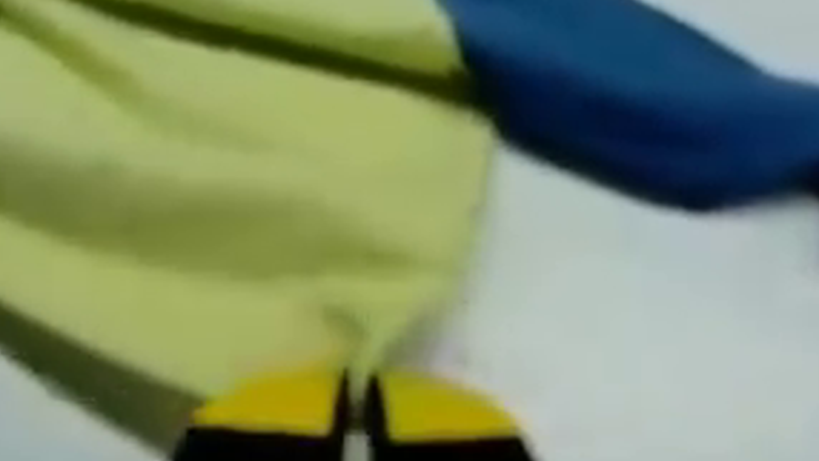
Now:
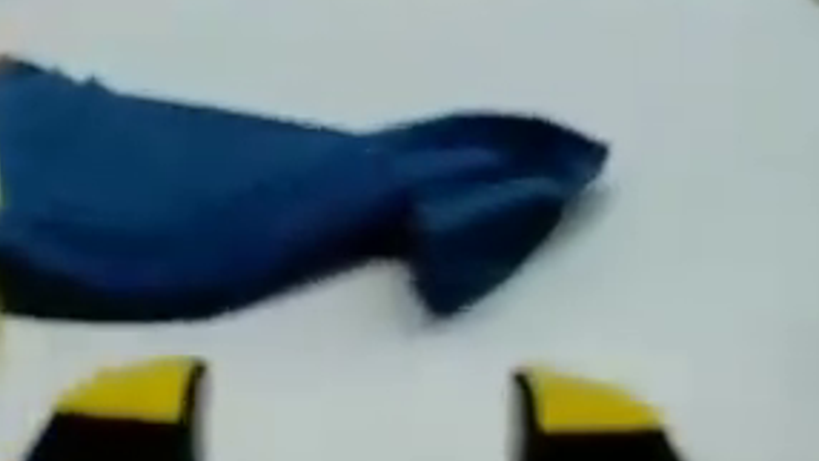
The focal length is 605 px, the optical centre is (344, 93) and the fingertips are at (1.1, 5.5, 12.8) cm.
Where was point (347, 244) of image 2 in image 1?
[804, 180]
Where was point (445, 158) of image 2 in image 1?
out of view
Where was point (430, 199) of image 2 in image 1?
out of view
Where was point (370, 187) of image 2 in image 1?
out of view
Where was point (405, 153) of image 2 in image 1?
out of view
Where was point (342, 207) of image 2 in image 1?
[803, 146]
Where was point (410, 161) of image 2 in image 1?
out of view
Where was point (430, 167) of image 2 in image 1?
out of view
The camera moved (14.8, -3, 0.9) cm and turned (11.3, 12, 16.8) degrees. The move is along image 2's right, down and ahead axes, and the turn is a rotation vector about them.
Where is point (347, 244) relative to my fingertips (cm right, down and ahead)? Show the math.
Match in image 1: (804, 180)
Lens distortion: too large to triangulate
Estimated depth: about 20.8 cm
Right of the camera = (x - centre x) * depth / focal length = (347 - 344) * 20.8 / 605 = 0.1 cm
Down from the camera = (y - centre y) * depth / focal length = (244 - 93) * 20.8 / 605 = 5.2 cm
Offset = (right, down, depth) - fingertips = (0.1, 5.2, 20.8) - (1.1, 5.5, 12.8) = (-1.0, -0.3, 8.0) cm
Between the fingers? no
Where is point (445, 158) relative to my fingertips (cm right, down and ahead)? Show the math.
Match in image 1: out of view, so can't triangulate
Estimated depth: about 21.6 cm
Right of the camera = (x - centre x) * depth / focal length = (445 - 344) * 21.6 / 605 = 3.6 cm
Down from the camera = (y - centre y) * depth / focal length = (158 - 93) * 21.6 / 605 = 2.3 cm
Offset = (right, down, depth) - fingertips = (3.6, 2.3, 21.6) - (1.1, 5.5, 12.8) = (2.5, -3.2, 8.8) cm
Between the fingers? no
